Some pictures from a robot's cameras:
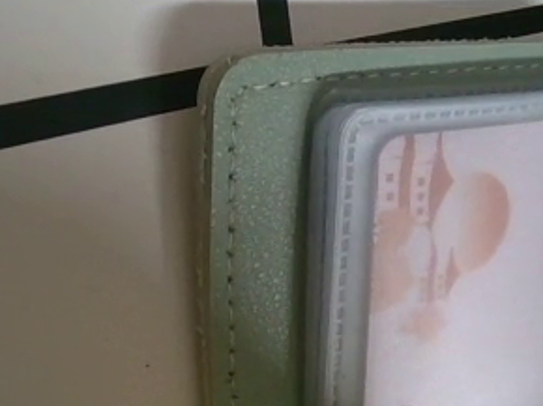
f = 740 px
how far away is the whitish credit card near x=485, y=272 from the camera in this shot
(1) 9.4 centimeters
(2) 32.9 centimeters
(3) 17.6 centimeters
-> (1)
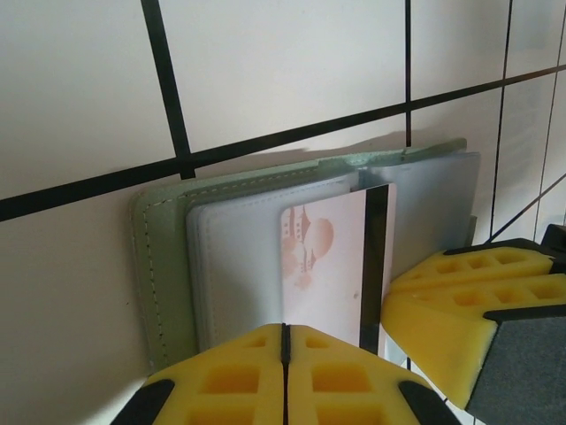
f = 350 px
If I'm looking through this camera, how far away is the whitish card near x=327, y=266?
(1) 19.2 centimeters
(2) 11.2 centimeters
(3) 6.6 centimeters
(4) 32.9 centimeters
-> (2)
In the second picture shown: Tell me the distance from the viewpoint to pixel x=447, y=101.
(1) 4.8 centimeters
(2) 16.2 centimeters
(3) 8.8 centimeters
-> (2)
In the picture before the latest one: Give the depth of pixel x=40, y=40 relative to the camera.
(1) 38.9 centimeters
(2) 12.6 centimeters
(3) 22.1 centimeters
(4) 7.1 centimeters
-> (4)
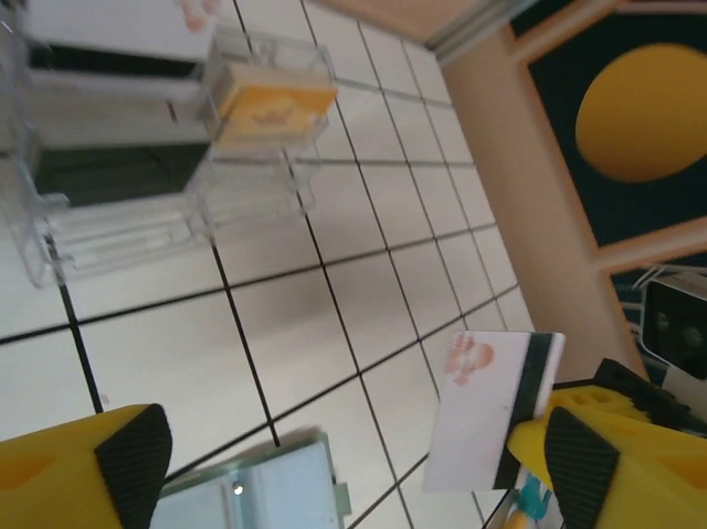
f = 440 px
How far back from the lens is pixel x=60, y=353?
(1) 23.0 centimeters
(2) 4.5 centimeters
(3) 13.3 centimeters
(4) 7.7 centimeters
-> (1)
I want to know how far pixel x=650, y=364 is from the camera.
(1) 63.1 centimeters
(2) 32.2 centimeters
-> (1)
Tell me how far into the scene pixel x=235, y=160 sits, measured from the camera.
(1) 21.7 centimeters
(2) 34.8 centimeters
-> (2)
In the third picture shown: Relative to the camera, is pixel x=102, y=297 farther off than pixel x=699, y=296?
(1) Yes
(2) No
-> (1)
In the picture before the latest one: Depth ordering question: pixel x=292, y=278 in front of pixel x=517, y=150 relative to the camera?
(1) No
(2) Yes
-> (2)
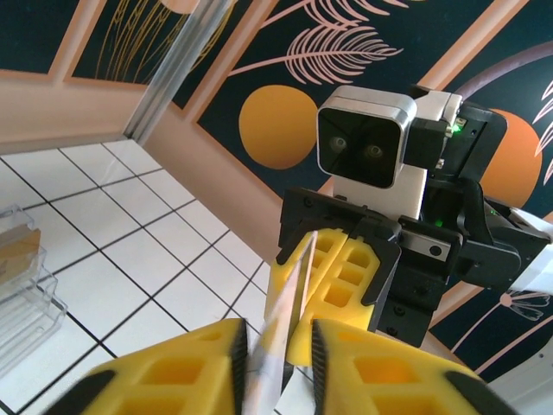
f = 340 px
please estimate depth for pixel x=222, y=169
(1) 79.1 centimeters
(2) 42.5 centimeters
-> (1)
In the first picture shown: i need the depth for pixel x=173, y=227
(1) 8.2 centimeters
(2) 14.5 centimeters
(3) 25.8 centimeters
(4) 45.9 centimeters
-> (1)
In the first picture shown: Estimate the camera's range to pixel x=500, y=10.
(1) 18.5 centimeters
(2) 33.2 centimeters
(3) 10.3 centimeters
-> (3)
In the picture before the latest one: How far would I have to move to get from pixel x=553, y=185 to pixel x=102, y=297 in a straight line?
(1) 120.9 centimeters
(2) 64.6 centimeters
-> (2)
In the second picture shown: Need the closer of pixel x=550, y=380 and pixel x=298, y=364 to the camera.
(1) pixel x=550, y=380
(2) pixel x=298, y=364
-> (2)
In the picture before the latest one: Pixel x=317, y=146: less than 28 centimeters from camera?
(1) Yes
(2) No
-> (2)
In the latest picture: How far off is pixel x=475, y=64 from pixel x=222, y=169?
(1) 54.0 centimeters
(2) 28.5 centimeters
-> (1)
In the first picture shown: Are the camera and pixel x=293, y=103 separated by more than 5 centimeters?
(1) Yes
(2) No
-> (1)
